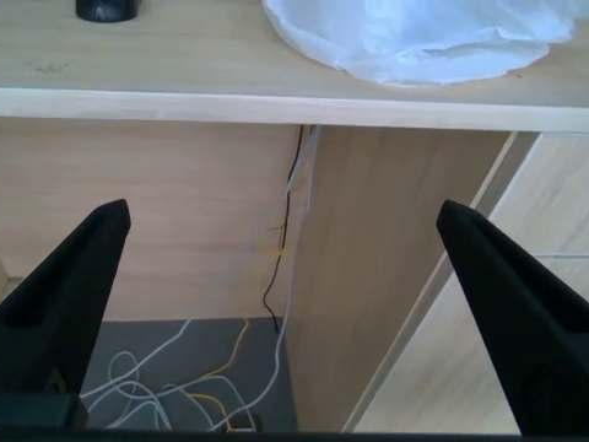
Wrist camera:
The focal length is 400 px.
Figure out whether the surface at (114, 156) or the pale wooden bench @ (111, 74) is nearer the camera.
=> pale wooden bench @ (111, 74)
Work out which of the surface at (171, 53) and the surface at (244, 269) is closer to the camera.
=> surface at (171, 53)
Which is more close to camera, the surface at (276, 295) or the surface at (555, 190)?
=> surface at (555, 190)
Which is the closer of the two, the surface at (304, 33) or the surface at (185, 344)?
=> surface at (304, 33)
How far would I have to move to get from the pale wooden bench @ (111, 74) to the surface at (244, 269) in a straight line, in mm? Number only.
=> 892
